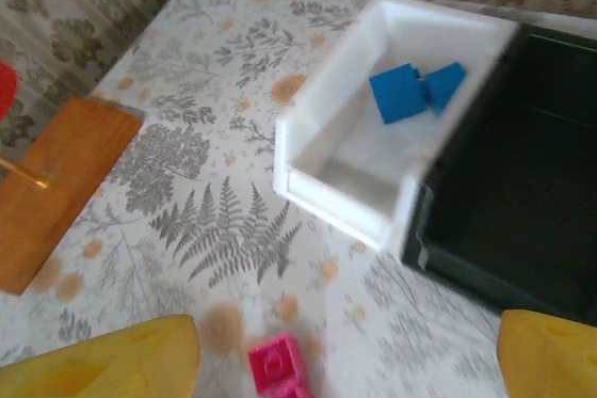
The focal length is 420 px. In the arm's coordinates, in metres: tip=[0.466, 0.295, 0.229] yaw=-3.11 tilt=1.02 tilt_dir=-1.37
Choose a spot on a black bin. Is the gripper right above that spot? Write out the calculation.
Black bin: at (532, 187)
Going straight down, the gripper lands at: (438, 396)
Gap right in the image ≈ 0.088 m
Gap up in the image ≈ 0.133 m
Image right, in the arm's axes = (cos(yaw), sin(yaw)) = (cos(-3.11), sin(-3.11)) = (-1.000, -0.032)
Image up, in the arm's axes = (-sin(yaw), cos(yaw)) = (0.032, -1.000)
Move = gap right * image right + gap up * image up = 0.088 * (-1.000, -0.032) + 0.133 * (0.032, -1.000) = (-0.084, -0.136) m
New position = tip + move = (0.466, 0.295) + (-0.084, -0.136) = (0.382, 0.159) m
Distance to move = sqrt((-0.084)^2 + (-0.136)^2) = 0.160 m
Lined up (within 0.02 m)? 0.160 >= 0.02, so no
